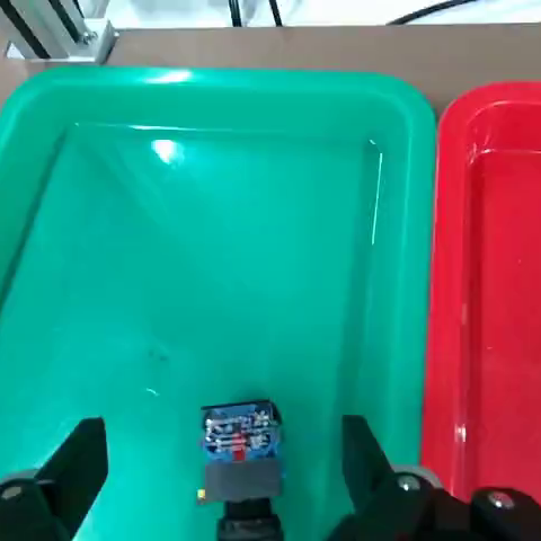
* **tool-frame planar fingertip move to the green tray at pixel x=176, y=241:** 36 mm left and 60 mm up
* **the red tray at pixel x=516, y=411 offset from gripper (L/R):** 132 mm right
* **the green tray at pixel x=176, y=241 forward distance from tips along the gripper's pointing direction:** 111 mm
